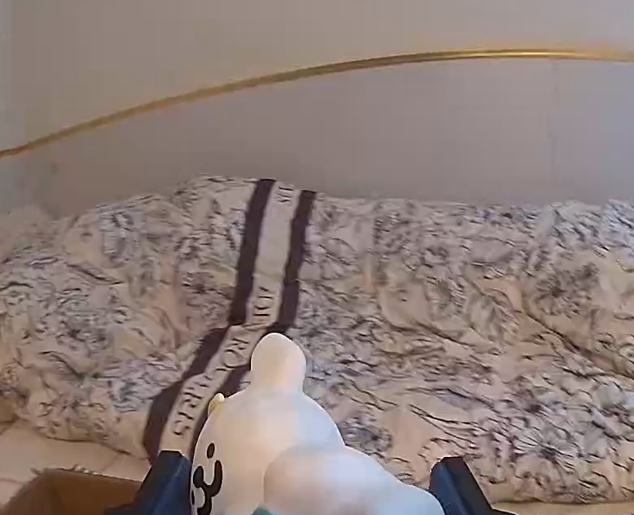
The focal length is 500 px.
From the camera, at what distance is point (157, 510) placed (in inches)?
3.31

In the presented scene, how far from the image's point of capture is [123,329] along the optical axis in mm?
912

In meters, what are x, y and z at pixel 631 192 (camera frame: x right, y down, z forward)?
(0.787, -0.191, 1.090)

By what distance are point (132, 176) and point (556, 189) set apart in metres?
1.223

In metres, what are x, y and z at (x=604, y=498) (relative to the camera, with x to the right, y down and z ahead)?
(0.337, 0.265, 0.466)

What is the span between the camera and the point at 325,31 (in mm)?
1231

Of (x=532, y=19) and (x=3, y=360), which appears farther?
(x=532, y=19)

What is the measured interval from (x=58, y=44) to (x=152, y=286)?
1.141 metres

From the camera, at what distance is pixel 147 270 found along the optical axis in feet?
3.152

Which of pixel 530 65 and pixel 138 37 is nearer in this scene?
pixel 530 65

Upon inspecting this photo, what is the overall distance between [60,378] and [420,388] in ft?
2.105

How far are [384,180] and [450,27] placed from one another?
43.5cm

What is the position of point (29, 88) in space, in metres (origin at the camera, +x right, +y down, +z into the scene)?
(-1.040, -0.659, 1.571)

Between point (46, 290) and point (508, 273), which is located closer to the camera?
point (508, 273)

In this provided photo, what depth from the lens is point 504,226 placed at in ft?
2.863

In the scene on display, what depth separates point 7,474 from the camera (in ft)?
2.277

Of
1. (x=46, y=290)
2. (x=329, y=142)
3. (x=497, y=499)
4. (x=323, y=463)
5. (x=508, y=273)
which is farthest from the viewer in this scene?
(x=329, y=142)

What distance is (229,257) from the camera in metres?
0.939

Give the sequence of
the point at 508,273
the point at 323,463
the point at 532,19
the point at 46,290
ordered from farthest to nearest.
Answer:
the point at 532,19
the point at 46,290
the point at 508,273
the point at 323,463

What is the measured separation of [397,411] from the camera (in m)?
0.628

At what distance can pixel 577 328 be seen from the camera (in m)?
0.675

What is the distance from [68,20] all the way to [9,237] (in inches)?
30.24

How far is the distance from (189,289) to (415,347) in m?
0.431
